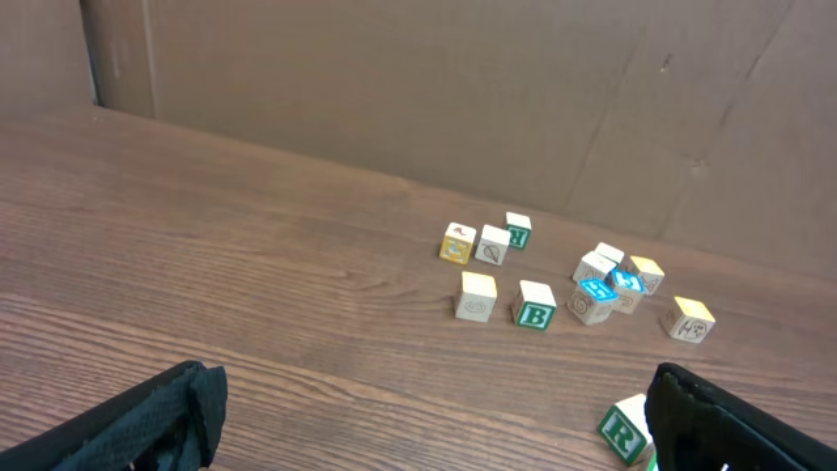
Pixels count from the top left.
I need the approach-axis distance from the fingertips to the blue-edged cube at (594, 298). Report lengths in centimeters. 26.8
does the tool need to go right to center on the blue-edged cube at (594, 298)
Write 1 for yes and 0 for no. 1
